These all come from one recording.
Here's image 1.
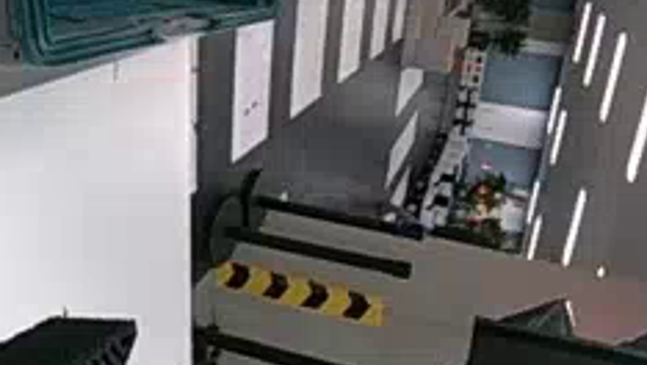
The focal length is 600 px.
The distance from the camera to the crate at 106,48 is 1.0 feet.
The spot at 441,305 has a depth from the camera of 9.0 feet.
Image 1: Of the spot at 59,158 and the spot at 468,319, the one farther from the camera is the spot at 468,319.
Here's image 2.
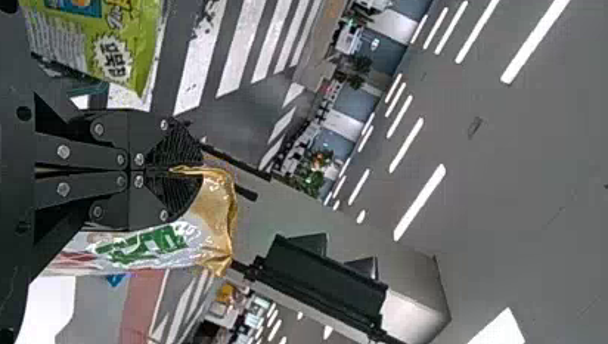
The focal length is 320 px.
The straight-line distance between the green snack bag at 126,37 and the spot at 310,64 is 22.2 feet.
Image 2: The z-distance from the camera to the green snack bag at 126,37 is 1.1 feet.
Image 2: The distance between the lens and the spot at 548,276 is 6.1 feet.
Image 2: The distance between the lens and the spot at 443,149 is 14.4 feet.
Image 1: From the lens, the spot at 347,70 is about 14.5 feet away.
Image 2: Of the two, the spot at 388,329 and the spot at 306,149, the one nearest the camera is the spot at 388,329.
